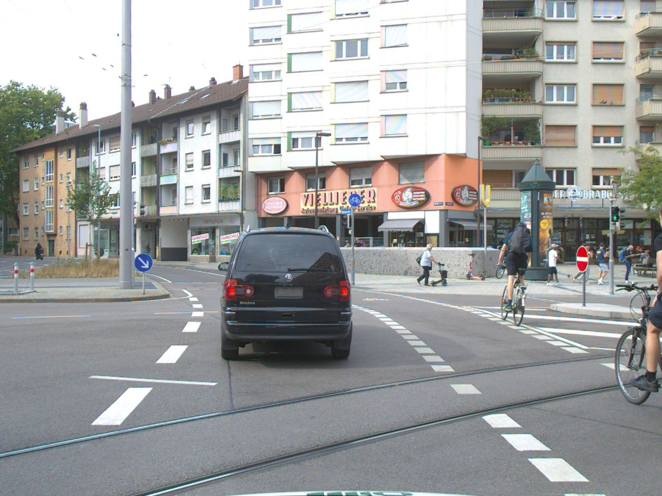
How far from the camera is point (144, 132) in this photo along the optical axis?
64.7 m

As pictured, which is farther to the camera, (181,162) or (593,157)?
(181,162)

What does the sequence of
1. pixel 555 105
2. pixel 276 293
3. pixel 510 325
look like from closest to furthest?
1. pixel 276 293
2. pixel 510 325
3. pixel 555 105

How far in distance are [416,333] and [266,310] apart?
4317mm

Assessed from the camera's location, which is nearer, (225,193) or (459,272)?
(459,272)

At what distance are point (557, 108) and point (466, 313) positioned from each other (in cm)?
3448

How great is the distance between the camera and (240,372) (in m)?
8.07

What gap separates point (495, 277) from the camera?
108ft

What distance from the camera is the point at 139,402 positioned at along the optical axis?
21.0 feet

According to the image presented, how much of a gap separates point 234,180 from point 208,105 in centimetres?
624

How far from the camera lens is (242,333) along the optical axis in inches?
314

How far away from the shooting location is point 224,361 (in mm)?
8523

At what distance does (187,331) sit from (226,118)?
47.0 meters

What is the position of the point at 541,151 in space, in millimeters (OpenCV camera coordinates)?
(14254, -6194, 45298)

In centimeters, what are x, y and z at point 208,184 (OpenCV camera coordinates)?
(-1051, -524, 5708)

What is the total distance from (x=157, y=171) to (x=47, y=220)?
21.3 meters

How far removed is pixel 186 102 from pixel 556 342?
5569 cm

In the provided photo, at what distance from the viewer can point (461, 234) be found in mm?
45395

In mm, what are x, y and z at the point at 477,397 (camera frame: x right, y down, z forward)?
(1498, 1454, 6856)

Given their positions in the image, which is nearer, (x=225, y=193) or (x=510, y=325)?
(x=510, y=325)

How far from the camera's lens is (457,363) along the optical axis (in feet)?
29.0

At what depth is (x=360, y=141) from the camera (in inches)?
1801

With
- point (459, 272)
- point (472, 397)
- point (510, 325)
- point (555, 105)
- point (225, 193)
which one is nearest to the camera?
point (472, 397)
